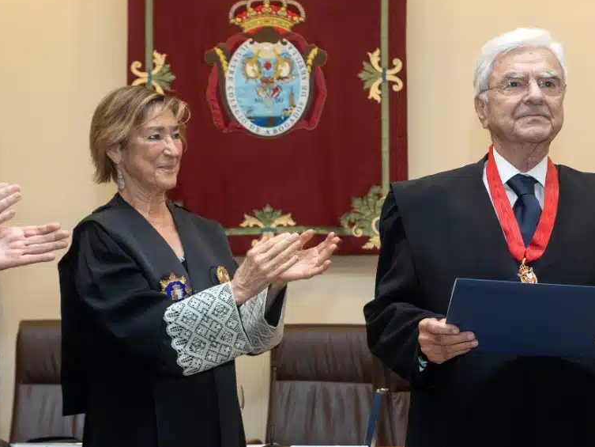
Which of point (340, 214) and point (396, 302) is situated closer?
point (396, 302)

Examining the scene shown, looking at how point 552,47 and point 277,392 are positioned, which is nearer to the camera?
point 552,47

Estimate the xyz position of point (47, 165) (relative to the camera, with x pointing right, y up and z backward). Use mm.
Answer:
(-1128, 259, -4874)

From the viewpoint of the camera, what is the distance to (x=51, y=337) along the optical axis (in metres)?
4.08

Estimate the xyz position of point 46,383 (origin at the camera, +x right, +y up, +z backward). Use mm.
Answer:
(-948, -602, -4033)

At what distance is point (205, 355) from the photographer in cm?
221

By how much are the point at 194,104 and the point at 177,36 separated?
31 centimetres

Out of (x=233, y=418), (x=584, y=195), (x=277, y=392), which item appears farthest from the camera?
(x=277, y=392)

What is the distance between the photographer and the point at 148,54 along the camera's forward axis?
4.80 metres

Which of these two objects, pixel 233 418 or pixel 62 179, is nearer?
pixel 233 418

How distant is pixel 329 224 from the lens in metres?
4.74

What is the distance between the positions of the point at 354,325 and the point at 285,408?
0.52 m

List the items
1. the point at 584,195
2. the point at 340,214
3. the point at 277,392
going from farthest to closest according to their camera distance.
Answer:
the point at 340,214 → the point at 277,392 → the point at 584,195

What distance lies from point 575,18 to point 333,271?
62.0 inches

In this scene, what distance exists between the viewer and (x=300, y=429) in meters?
3.94

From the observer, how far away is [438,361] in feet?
5.94

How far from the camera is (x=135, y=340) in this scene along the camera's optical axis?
2233 mm

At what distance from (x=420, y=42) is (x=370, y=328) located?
3.04m

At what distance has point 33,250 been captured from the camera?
6.33 ft

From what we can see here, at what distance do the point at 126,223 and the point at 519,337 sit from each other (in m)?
1.06

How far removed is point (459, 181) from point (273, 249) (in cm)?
39

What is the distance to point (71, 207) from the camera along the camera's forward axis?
191 inches

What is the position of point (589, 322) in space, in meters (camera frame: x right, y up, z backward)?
(0.48, -0.16, -1.75)
